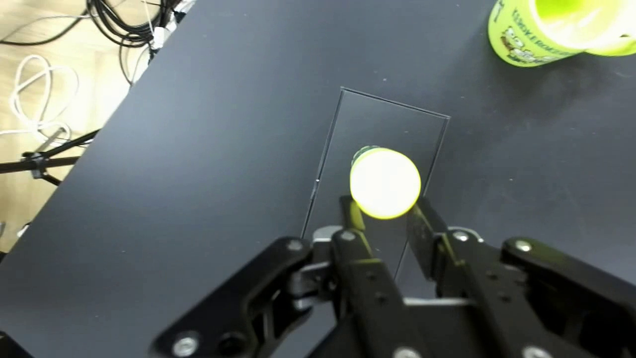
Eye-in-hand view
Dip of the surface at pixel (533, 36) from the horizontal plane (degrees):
89
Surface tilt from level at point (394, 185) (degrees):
16
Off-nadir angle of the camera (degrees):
10
